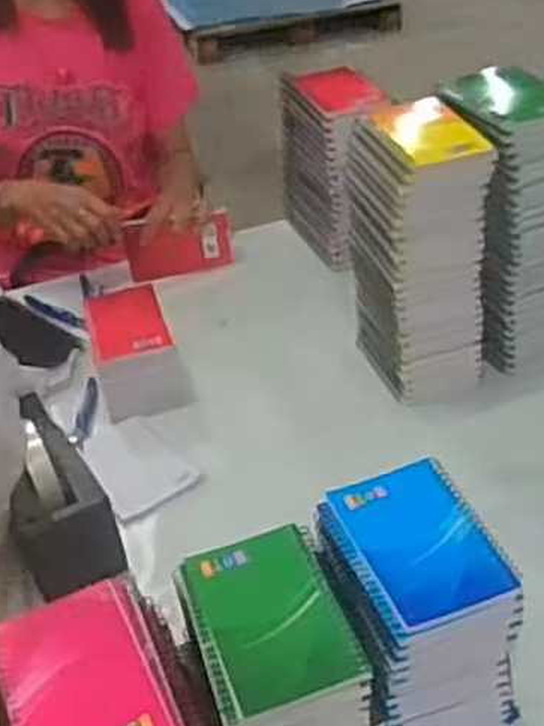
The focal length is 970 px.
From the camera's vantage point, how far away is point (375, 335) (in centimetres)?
106.9

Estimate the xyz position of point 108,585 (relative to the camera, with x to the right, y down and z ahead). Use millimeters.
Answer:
(-107, 146, 642)

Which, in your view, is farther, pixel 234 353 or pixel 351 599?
pixel 234 353

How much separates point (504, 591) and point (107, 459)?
50.9 centimetres

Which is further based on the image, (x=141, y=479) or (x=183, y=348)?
(x=183, y=348)

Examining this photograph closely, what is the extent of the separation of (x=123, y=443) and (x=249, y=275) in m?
0.348

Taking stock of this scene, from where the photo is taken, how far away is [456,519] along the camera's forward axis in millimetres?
655

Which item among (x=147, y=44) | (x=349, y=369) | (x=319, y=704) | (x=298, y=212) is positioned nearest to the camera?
(x=319, y=704)

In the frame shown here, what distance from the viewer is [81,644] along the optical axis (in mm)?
608

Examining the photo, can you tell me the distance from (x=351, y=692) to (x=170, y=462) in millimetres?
449

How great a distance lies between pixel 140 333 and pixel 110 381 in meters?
0.062

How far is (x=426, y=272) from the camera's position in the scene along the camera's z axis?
0.939 m

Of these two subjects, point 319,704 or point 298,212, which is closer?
point 319,704

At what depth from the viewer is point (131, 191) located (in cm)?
150.0

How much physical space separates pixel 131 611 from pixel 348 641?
14.5 centimetres

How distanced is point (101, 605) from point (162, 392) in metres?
0.450

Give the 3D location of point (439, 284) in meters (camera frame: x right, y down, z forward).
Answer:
(0.166, -0.078, 0.951)

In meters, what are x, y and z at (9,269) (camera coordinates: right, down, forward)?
(-0.433, -0.155, 1.640)

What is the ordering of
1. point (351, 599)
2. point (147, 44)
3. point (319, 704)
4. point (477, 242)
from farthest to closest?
point (147, 44) → point (477, 242) → point (351, 599) → point (319, 704)

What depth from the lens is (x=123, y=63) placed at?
1.470 meters

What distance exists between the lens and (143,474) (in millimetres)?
976

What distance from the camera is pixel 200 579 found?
63.9 centimetres

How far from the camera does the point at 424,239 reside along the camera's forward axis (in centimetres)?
91.7
